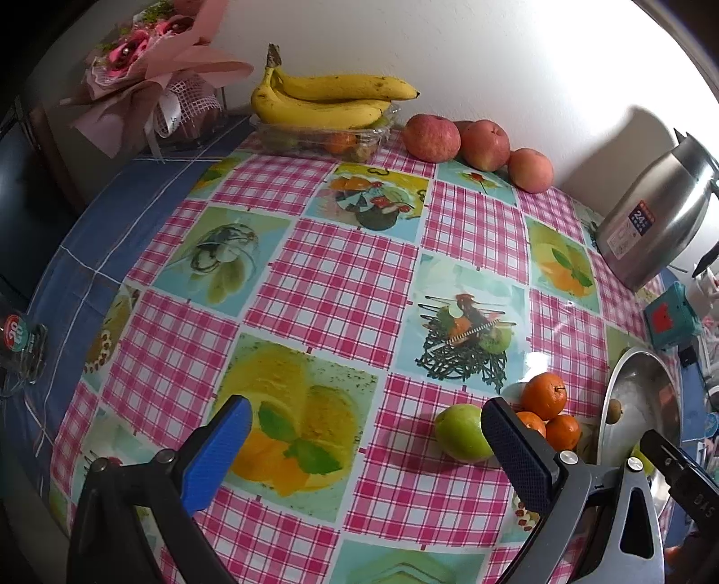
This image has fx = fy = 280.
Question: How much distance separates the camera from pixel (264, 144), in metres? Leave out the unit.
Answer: 0.310

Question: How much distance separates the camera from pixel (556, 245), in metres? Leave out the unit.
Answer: 0.285

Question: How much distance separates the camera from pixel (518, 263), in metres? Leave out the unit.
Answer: 0.264

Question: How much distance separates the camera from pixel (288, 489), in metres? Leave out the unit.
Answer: 0.161

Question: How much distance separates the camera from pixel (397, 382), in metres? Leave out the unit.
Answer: 0.203

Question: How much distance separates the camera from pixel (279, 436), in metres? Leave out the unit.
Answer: 0.178

